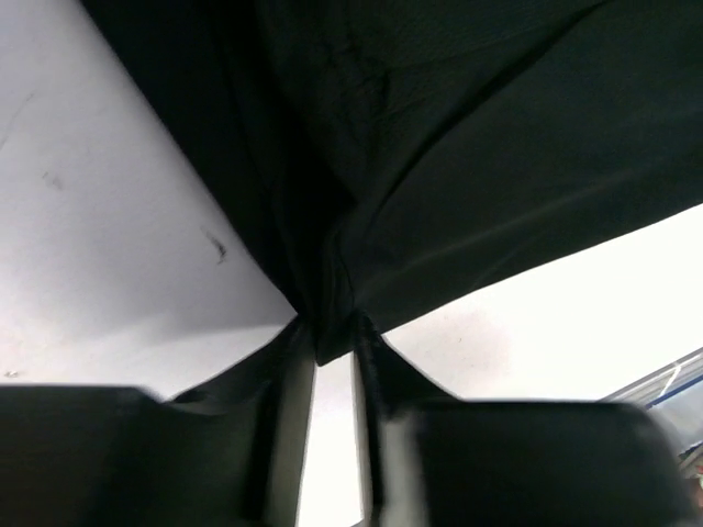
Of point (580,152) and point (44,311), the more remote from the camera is point (580,152).
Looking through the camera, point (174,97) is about 8.6 cm away.
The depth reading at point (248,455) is 7.3 cm.
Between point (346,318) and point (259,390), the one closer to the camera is point (259,390).
